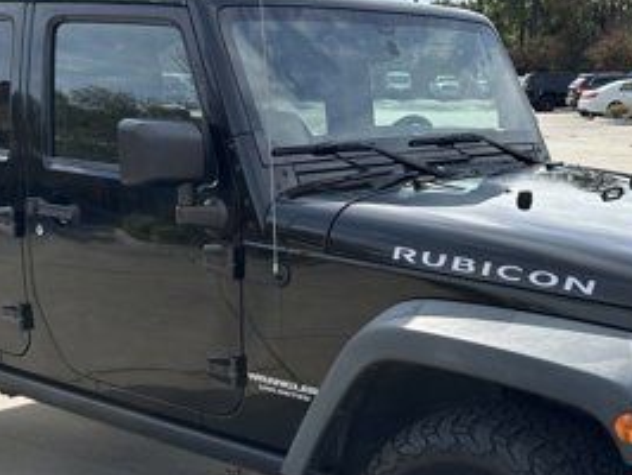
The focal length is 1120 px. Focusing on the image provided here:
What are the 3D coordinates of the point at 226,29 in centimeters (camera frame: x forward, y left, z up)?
(337, 25, 60)

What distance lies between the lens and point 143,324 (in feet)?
11.8

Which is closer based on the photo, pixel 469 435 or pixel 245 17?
pixel 469 435

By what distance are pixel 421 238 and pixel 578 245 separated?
413 mm

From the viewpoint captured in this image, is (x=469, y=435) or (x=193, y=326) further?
(x=193, y=326)

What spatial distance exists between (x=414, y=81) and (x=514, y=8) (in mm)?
66040

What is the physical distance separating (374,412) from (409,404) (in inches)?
3.9

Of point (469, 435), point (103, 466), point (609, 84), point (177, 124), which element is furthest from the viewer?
point (609, 84)

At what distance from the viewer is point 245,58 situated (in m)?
3.35

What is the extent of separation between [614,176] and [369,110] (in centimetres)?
99

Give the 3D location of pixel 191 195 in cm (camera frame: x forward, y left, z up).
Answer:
(335, 36, 12)

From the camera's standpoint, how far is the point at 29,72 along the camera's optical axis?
3.93 m

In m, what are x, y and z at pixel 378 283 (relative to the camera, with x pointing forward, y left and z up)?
(2.98, -0.17, -0.12)

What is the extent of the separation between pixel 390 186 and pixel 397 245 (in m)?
0.46

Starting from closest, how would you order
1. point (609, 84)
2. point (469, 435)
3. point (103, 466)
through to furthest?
point (469, 435), point (103, 466), point (609, 84)

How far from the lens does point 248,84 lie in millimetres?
3302

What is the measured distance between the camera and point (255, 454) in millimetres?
3315

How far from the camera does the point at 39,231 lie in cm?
390

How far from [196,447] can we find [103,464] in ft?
4.73

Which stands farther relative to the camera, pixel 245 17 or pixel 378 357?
pixel 245 17

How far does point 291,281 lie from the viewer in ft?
10.4

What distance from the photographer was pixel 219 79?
3306mm

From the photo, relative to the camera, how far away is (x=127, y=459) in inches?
192
